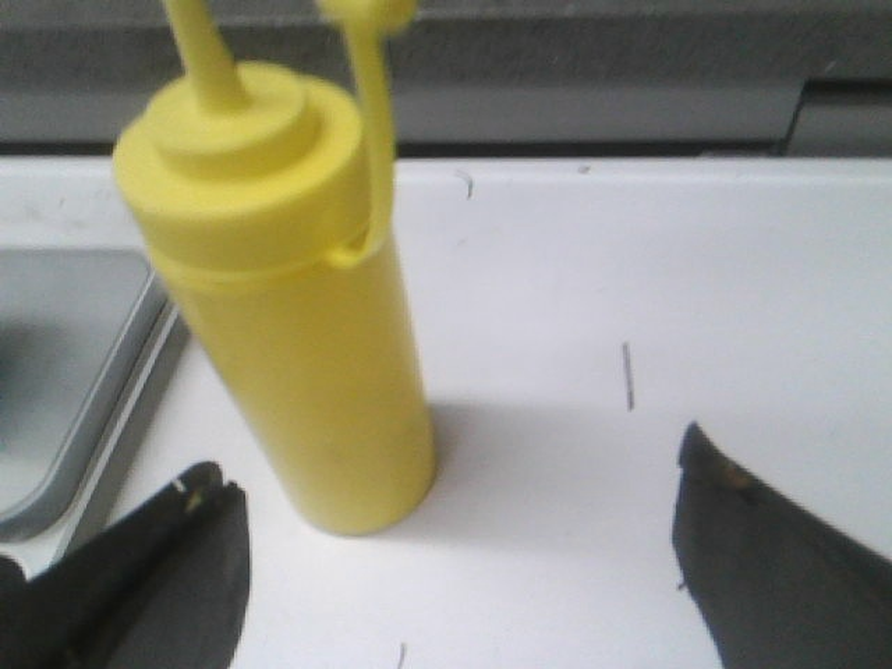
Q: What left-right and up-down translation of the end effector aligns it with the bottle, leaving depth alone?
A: Left: 4.3 cm and up: 4.9 cm.
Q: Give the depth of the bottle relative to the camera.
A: 14.6 cm.
